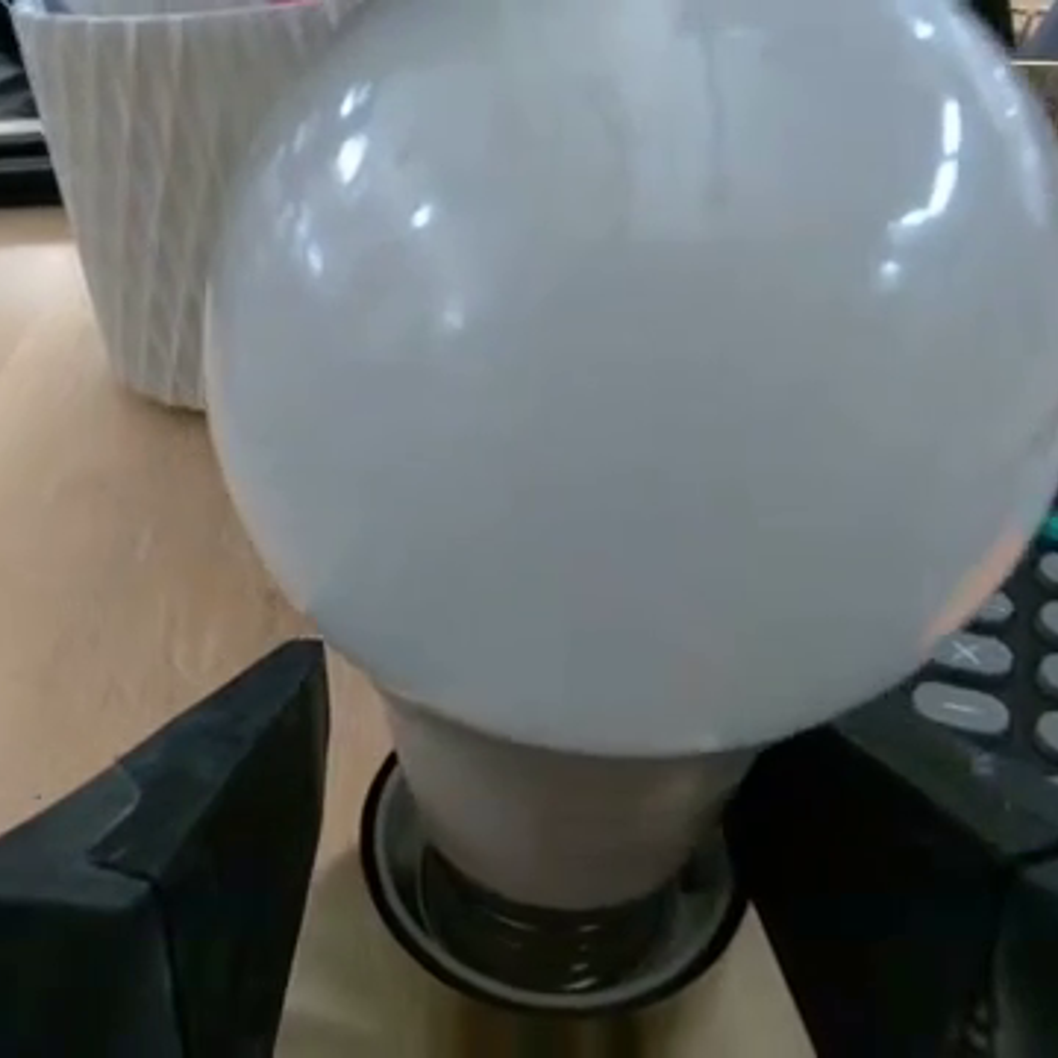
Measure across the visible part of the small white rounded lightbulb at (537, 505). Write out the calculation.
True size ~ 5.3 cm
Edge pixels: (239, 505), (1047, 505)
Apparent size = 1047 - 239 = 808 px
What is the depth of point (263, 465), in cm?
6.4
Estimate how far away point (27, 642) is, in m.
0.235
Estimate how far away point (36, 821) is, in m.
0.066
